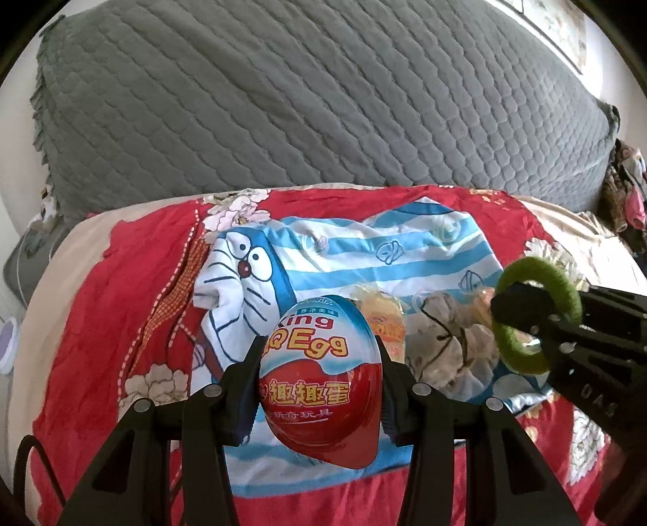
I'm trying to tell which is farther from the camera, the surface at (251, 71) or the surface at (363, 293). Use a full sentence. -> Of the surface at (251, 71) and the surface at (363, 293), the one farther from the camera is the surface at (251, 71).
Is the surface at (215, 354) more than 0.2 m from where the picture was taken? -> No.
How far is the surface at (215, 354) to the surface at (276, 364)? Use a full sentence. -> The distance of the surface at (215, 354) from the surface at (276, 364) is about 0.11 m.
